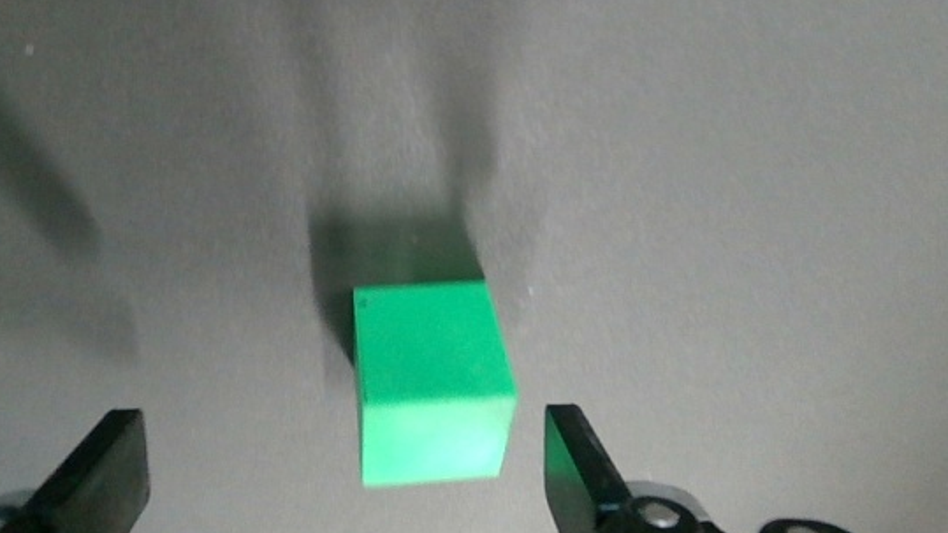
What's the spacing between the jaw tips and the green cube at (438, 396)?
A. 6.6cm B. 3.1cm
B
